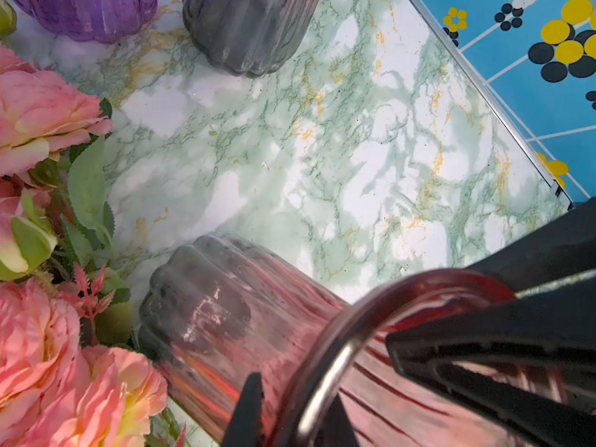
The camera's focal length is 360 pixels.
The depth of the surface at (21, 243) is 6.2 inches.
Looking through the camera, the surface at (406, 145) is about 15.1 inches away.
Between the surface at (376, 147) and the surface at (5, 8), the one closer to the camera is the surface at (5, 8).
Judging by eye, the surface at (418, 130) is 15.5 inches from the camera.
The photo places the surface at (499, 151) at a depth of 17.6 inches.
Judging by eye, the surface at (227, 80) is 12.0 inches from the camera.
